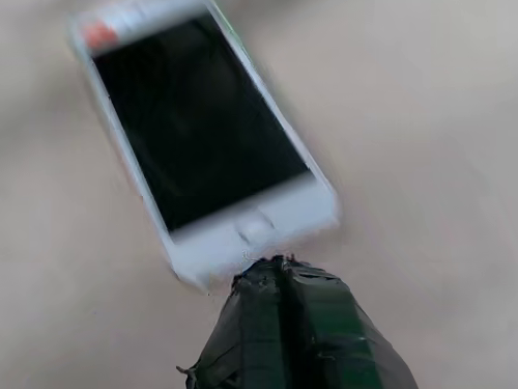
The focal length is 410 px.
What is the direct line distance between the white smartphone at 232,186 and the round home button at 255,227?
0.6 inches
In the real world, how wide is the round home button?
0.4 inches
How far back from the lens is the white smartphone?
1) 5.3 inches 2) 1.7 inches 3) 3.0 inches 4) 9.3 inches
1
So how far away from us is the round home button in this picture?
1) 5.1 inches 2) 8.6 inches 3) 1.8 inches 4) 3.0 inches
1
